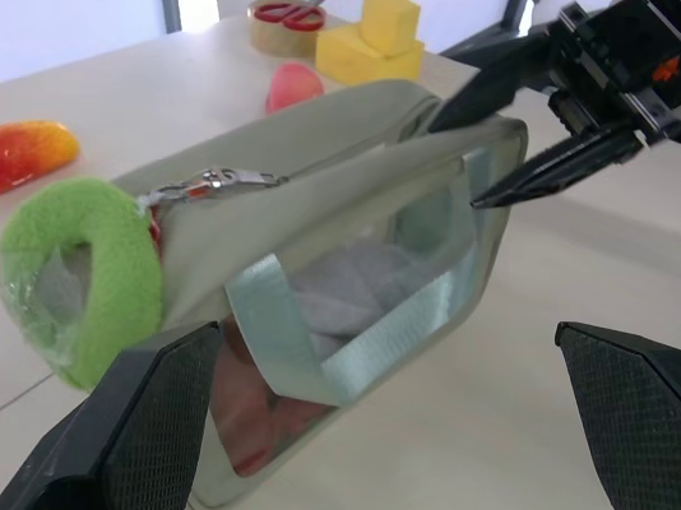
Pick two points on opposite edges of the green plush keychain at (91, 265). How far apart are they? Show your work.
Real span ≈ 5.7 cm
Edges: (22, 328), (148, 215)
Span in pixels = √((148 - 22)² + (328 - 215)²) = 169 px
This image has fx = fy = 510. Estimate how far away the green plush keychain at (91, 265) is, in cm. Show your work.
Depth = focal length · real span / span in pixels = 510 · 5.7 / 169 = 17.2 cm
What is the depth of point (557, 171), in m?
0.223
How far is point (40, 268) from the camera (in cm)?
16.9
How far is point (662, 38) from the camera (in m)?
0.213
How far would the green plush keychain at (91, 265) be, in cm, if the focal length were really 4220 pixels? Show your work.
Depth = focal length · real span / span in pixels = 4220 · 5.7 / 169 = 142.3 cm
